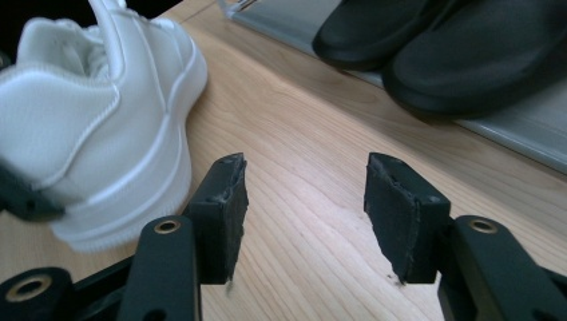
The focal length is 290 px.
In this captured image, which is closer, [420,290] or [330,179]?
[420,290]

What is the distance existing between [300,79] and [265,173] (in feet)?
0.370

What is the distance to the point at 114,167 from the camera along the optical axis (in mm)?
142

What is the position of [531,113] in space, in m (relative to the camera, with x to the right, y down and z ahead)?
(0.172, -0.033, 0.200)

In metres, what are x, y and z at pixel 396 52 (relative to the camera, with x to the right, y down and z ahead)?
(0.091, -0.086, 0.231)

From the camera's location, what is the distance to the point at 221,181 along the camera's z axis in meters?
0.083

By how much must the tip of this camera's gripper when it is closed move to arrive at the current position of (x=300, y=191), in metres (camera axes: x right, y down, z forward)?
(0.004, 0.017, 0.105)

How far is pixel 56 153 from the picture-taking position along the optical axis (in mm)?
125

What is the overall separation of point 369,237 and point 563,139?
0.138 m

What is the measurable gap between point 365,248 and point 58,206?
164 millimetres

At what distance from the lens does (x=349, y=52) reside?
0.243m

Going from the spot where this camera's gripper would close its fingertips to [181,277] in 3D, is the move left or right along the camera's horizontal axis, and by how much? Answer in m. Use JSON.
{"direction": "left", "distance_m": 0.028}

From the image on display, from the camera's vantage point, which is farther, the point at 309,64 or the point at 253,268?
the point at 309,64

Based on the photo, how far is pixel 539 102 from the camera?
20.4 centimetres

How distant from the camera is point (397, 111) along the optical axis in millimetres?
238

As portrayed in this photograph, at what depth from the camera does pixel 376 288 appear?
167mm

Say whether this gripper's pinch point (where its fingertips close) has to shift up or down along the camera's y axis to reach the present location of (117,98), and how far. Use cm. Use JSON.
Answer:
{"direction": "up", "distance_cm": 3.7}

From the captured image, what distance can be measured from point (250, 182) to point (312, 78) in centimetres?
12.7

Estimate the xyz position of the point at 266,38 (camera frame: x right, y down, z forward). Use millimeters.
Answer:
(-20, -150, 356)

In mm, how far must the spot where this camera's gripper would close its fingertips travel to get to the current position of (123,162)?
95

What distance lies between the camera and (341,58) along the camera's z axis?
24.5cm

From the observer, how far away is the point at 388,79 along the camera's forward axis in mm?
215

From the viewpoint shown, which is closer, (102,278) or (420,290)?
(102,278)

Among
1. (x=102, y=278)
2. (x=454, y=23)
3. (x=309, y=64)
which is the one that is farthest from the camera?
(x=309, y=64)

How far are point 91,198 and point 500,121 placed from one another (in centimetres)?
25.5

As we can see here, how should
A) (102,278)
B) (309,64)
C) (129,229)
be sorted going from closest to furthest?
1. (102,278)
2. (129,229)
3. (309,64)

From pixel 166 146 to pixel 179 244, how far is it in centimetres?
11.9
